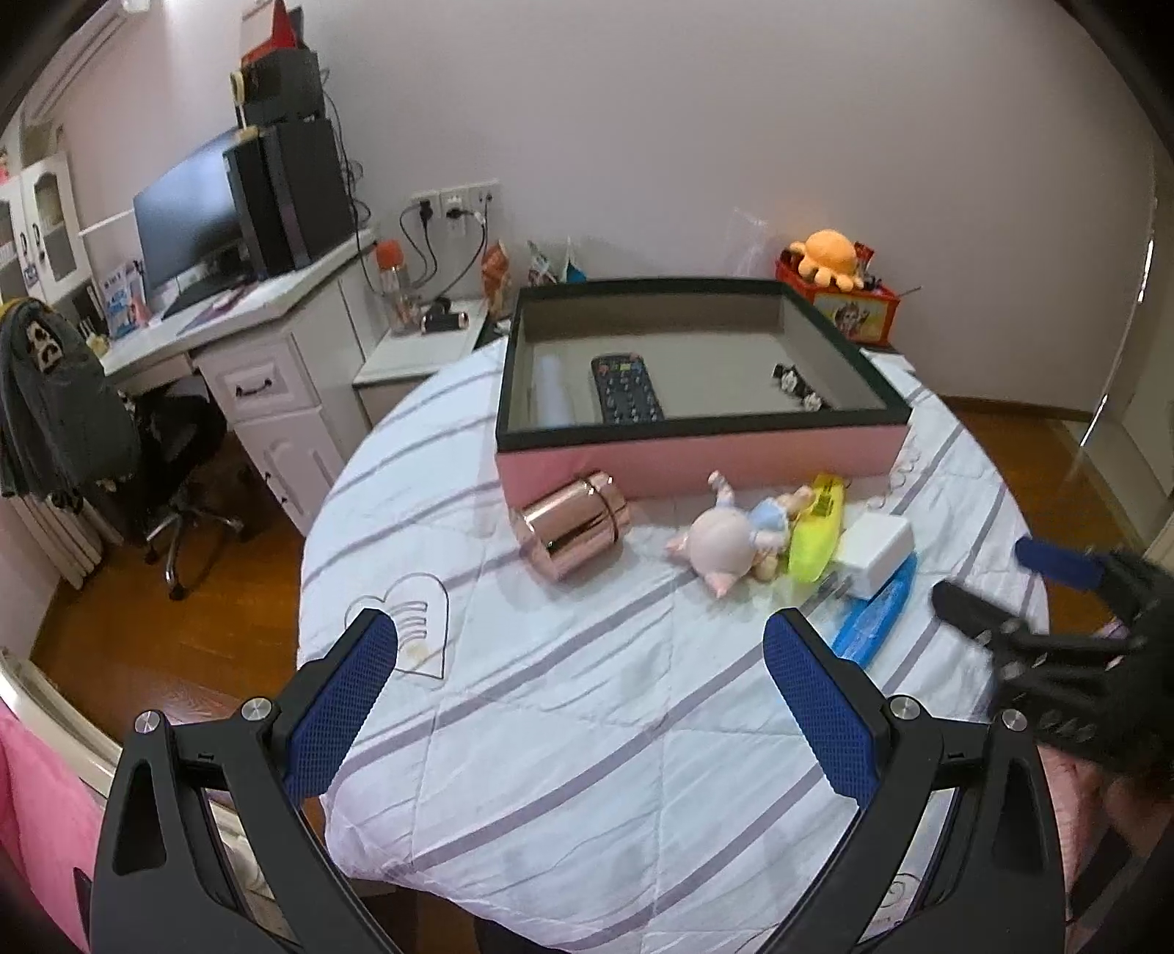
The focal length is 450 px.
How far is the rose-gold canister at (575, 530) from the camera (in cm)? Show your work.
Physical span: about 4.0 cm
Opposite edges: (557, 490), (589, 561)
Span in pixels = sqrt((589 - 557)^2 + (561 - 490)^2) = 78 px
Depth = focal length * physical span / span in pixels = 450 * 4.0 / 78 = 23.1 cm
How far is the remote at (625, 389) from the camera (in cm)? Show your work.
Physical span: about 4.3 cm
Opposite edges: (598, 396), (652, 383)
Span in pixels = sqrt((652 - 598)^2 + (396 - 383)^2) = 56 px
Depth = focal length * physical span / span in pixels = 450 * 4.3 / 56 = 34.6 cm
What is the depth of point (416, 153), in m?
0.91
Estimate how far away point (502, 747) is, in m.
0.18
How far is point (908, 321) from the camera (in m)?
1.18
